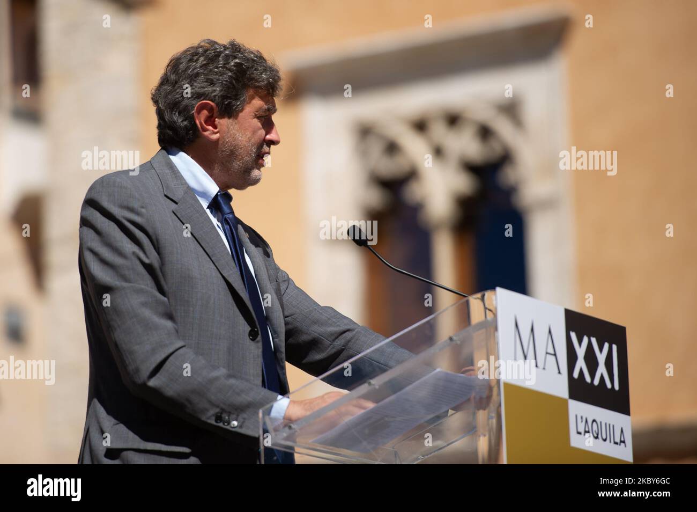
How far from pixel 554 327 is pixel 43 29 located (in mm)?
13699

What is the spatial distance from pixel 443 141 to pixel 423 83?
0.46m

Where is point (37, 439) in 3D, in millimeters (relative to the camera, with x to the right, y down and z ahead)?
(-2584, 1520, 21125)

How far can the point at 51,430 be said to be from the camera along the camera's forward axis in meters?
16.7

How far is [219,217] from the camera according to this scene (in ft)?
17.0

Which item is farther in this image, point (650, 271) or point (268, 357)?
point (650, 271)

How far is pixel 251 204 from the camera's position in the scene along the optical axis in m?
15.8

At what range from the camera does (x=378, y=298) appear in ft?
51.5

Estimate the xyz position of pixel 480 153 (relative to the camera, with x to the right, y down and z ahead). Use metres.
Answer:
(0.79, -0.61, 15.20)

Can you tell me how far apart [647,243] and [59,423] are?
4.63 meters

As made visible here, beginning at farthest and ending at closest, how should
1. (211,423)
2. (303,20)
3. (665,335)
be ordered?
1. (303,20)
2. (665,335)
3. (211,423)

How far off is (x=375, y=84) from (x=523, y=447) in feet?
37.6

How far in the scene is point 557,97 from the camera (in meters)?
14.6

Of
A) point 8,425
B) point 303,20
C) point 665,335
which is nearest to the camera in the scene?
point 665,335

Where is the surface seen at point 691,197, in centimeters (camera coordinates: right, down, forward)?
(185, -32, 1371)

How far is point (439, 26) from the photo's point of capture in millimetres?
15312

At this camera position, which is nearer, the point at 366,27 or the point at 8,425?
the point at 366,27

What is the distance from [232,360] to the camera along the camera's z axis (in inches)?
189

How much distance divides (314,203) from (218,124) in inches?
407

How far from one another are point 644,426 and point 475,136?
2.59 meters

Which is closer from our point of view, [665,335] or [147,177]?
[147,177]

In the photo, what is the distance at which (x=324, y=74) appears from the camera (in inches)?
628

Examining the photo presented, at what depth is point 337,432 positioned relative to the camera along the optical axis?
4.51 meters
